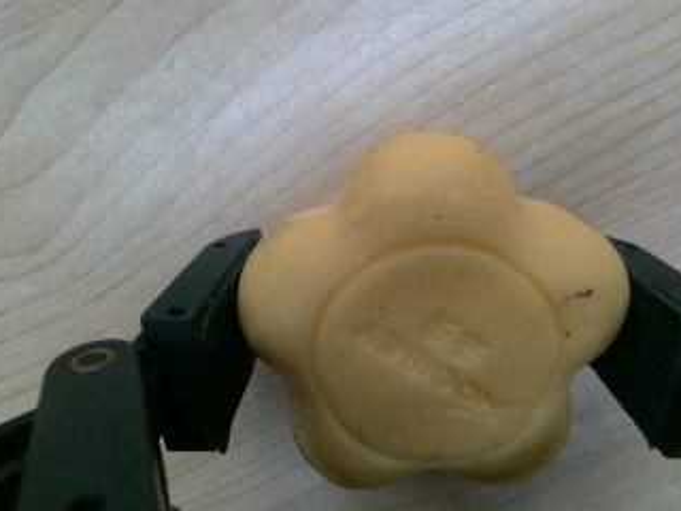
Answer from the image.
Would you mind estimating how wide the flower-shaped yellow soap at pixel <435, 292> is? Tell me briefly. Somewhere near 5.2 centimeters.
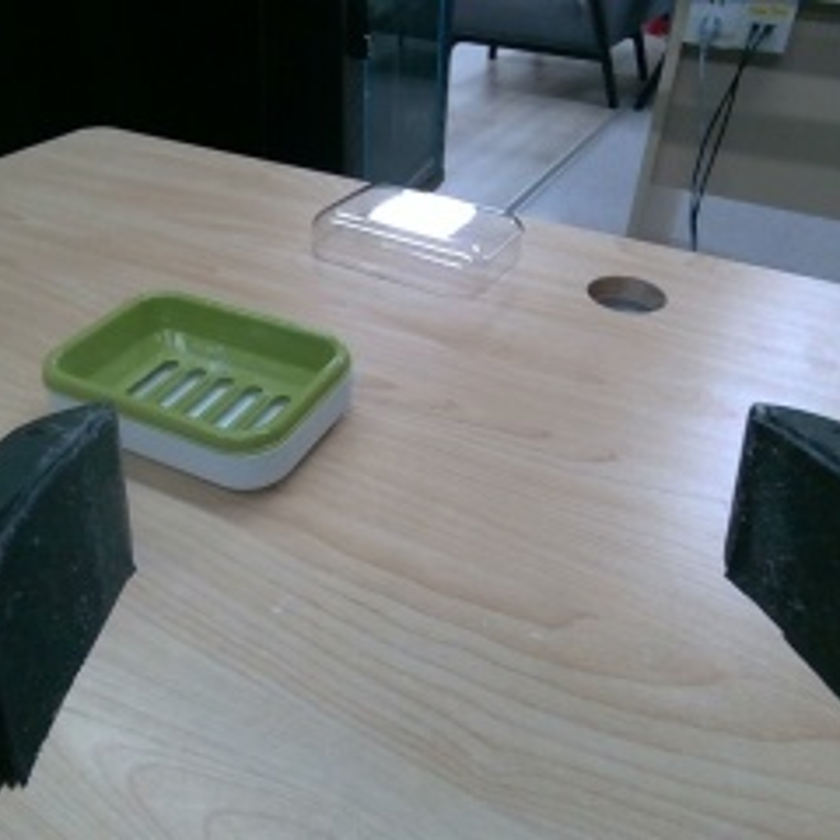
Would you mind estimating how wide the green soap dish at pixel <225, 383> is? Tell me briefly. Somewhere near 13.1 centimeters.
